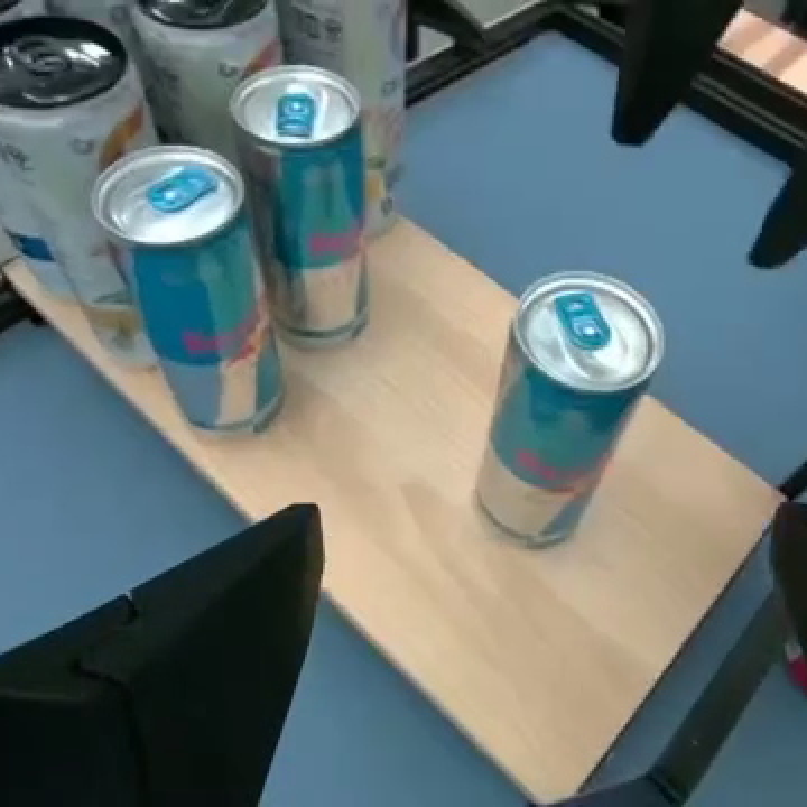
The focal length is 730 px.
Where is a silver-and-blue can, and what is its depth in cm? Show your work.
Pixel: (588, 332)
Endpoints: (500, 374), (620, 435)
Span in pixels = √((620 − 500)² + (435 − 374)²) = 135 px
Real span ≈ 4.7 cm
Distance = focal length × real span / span in pixels = 730 × 4.7 / 135 = 25.4 cm
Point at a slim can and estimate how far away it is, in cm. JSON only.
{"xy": [353, 48], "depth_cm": 33.1}
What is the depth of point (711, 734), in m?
0.180
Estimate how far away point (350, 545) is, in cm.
33.0
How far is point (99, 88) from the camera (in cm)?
26.3
